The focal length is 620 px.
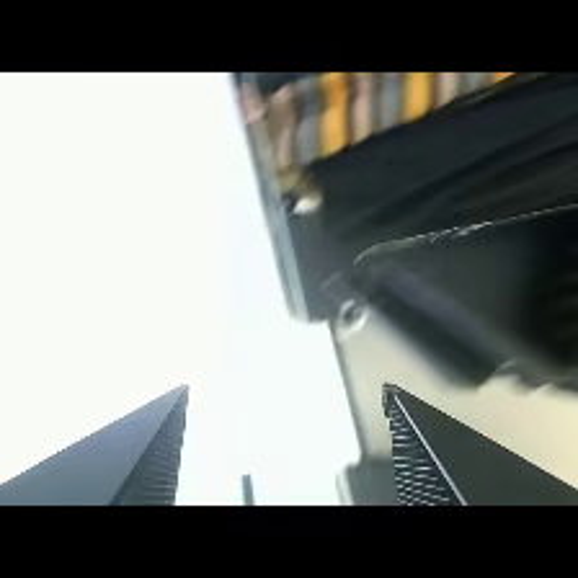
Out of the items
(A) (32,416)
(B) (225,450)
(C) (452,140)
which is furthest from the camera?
(C) (452,140)

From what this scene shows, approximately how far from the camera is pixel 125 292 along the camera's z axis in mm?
527

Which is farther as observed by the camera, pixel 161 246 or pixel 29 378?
pixel 161 246

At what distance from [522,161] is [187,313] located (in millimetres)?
516

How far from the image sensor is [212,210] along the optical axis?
0.71m

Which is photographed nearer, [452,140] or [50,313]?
[50,313]

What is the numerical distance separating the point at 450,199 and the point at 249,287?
333 millimetres

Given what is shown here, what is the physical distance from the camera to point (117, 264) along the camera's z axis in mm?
533

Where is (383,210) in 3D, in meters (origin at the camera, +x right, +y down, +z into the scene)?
(0.162, -0.128, 0.887)

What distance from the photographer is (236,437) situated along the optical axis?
1.977ft

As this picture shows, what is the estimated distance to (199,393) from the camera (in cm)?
57.2

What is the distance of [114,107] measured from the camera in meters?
0.61

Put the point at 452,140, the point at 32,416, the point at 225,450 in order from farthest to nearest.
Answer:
the point at 452,140, the point at 225,450, the point at 32,416

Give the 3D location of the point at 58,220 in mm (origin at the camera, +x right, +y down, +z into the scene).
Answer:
(-166, -62, 485)

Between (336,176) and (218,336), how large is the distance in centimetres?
34.8

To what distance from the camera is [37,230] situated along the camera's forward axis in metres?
0.46

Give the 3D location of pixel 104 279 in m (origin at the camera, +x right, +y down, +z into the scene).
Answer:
(-0.136, -0.016, 0.510)

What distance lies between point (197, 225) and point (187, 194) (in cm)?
3.6

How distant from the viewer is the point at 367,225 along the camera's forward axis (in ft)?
2.95

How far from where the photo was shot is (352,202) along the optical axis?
34.88 inches

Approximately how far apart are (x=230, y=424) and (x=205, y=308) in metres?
0.12

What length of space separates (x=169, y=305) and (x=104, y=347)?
107 mm

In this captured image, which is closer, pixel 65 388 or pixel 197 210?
pixel 65 388
